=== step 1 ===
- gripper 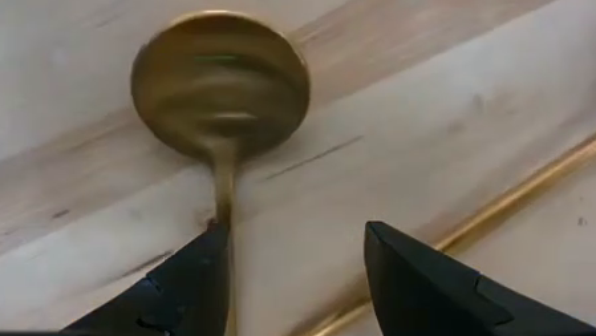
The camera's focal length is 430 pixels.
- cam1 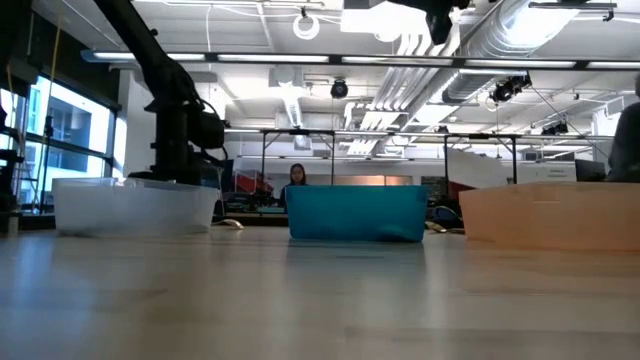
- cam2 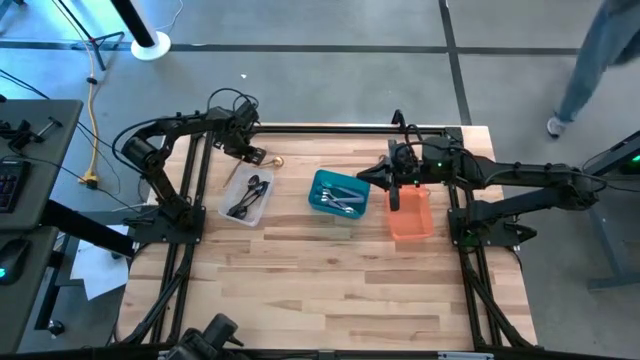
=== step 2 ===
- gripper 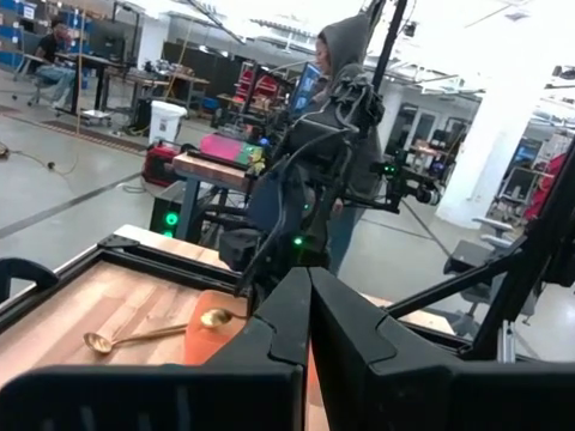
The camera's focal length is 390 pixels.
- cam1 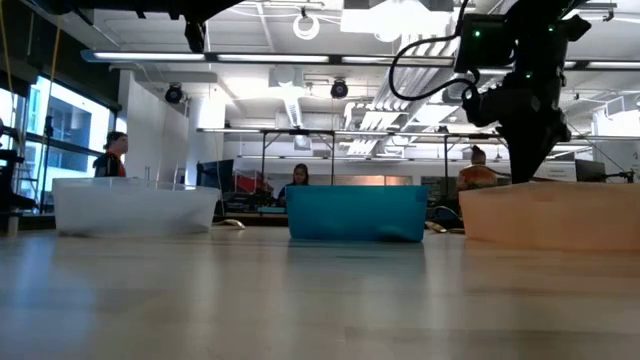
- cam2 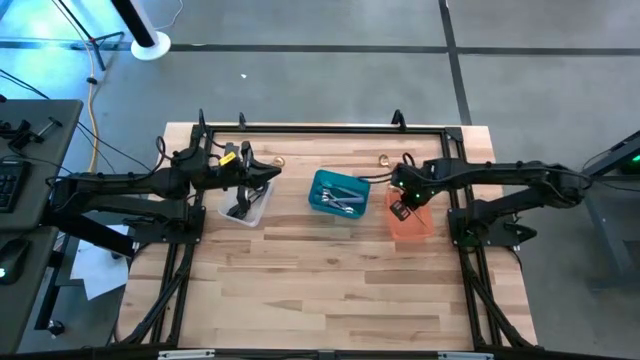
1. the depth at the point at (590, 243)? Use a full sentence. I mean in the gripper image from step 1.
The distance between the lens and the point at (590, 243) is 5.0 inches.
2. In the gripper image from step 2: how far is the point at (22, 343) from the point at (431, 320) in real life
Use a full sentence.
The direct distance between the point at (431, 320) and the point at (22, 343) works out to 29.3 inches.
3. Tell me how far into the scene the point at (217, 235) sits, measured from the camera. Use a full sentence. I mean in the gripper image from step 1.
From where the picture was taken, the point at (217, 235) is about 3.7 inches away.
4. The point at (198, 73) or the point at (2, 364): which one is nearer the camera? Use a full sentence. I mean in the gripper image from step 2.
Weighing the point at (198, 73) against the point at (2, 364) for camera distance, the nearer is the point at (2, 364).
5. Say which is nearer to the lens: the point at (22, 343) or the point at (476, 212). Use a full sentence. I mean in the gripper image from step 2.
Measured from the camera, the closer of the point at (22, 343) and the point at (476, 212) is the point at (22, 343).
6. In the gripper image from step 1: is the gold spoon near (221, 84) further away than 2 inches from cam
Yes.
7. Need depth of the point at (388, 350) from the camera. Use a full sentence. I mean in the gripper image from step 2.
Measured from the camera, the point at (388, 350) is 2.4 inches away.
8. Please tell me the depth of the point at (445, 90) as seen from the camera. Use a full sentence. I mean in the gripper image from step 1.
The range from the camera to the point at (445, 90) is 4.3 inches.
